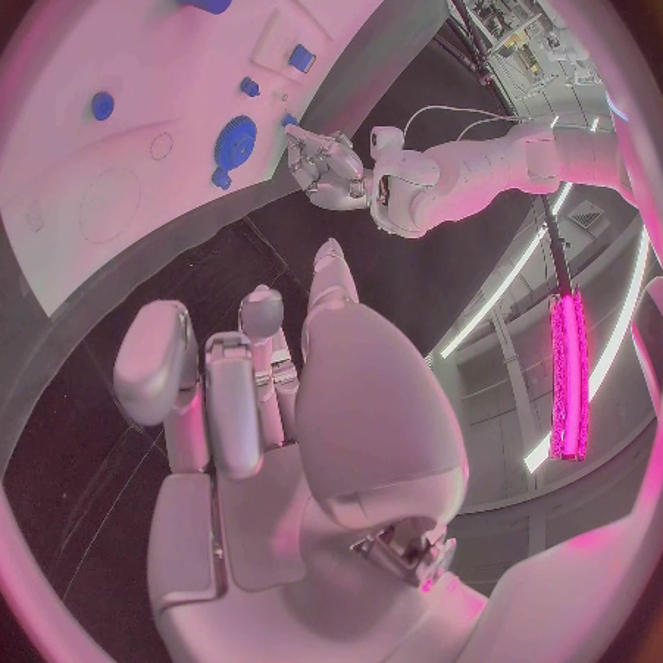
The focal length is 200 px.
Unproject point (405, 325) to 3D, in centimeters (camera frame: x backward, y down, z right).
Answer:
(-117.3, -2.8, 45.2)

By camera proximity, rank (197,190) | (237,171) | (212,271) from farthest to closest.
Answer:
(212,271) → (237,171) → (197,190)

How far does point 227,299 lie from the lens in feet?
2.519

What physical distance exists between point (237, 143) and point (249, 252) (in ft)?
2.424

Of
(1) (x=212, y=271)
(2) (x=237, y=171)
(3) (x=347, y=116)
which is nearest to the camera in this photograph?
(2) (x=237, y=171)

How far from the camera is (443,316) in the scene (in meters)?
1.166

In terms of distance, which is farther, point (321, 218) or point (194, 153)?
point (321, 218)

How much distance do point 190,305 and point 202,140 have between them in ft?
2.180

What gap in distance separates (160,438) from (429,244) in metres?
1.413

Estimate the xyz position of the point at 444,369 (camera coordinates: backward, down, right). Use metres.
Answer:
(-2.336, 0.402, 1.475)

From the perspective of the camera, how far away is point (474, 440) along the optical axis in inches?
92.94

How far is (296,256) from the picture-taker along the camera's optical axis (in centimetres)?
99.3

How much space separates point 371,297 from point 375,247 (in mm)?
229

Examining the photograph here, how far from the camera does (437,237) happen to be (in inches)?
38.49

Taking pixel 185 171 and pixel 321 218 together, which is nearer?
pixel 185 171

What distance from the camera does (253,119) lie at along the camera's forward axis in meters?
0.181

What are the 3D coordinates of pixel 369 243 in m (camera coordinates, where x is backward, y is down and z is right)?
(-0.989, -0.369, 0.203)

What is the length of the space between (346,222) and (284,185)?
21.89 inches

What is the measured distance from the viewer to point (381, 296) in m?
1.107

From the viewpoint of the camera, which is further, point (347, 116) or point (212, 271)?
point (212, 271)

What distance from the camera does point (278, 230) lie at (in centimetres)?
92.5

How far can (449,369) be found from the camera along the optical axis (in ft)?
7.848

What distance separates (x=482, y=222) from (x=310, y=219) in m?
1.032
